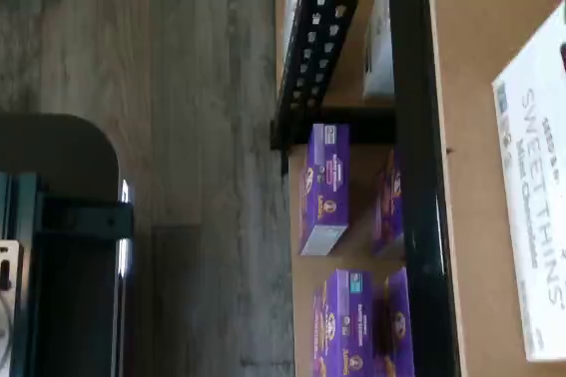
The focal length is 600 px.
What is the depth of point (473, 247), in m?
0.296
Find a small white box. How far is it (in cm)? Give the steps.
Pixel: (529, 89)
Opposite edges: (529, 41), (529, 360)
Apparent span = 360 - 41 = 319 px
Actual span ≈ 14.7 cm
Distance = focal length · actual span / apparent span = 600 · 14.7 / 319 = 27.6 cm
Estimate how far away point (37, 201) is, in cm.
63.2
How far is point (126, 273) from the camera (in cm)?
74.1
